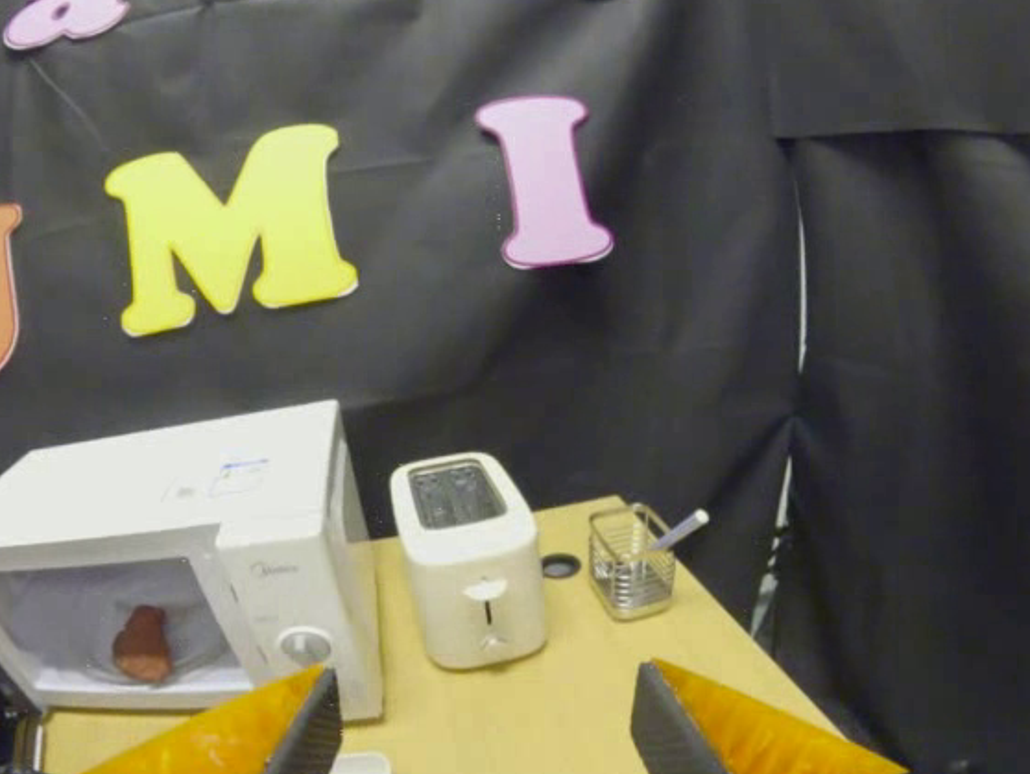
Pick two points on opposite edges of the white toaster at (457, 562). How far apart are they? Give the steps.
Physical span ≈ 11.9 cm
Edges: (406, 573), (538, 547)
Apparent span = √((538 − 406)² + (573 − 547)²) = 135 px
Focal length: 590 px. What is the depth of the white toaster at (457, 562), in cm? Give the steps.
Depth = focal length × physical span ÷ apparent span = 590 × 11.9 ÷ 135 = 52.0 cm
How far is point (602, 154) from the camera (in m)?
0.781
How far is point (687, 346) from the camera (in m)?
0.916
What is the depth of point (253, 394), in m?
0.843
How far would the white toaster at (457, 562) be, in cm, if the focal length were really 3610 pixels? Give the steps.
Depth = focal length × physical span ÷ apparent span = 3610 × 11.9 ÷ 135 = 318.2 cm
